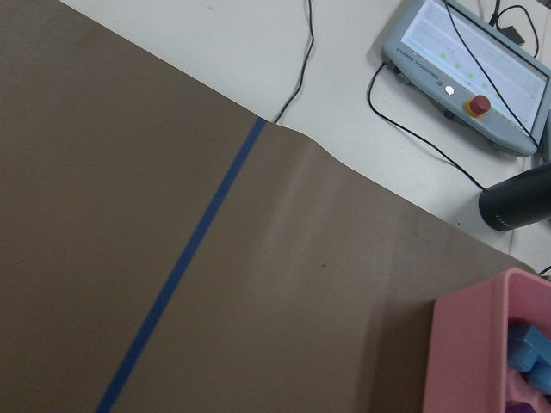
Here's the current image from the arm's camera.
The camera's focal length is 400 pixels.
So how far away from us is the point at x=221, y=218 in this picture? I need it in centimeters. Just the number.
37.7

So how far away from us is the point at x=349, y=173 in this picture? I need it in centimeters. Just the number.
43.6

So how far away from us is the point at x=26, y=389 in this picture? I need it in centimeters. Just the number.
29.0

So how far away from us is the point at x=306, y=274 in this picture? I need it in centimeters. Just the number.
38.2

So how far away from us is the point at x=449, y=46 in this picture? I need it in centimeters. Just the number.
67.0

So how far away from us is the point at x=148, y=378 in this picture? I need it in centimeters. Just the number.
31.5

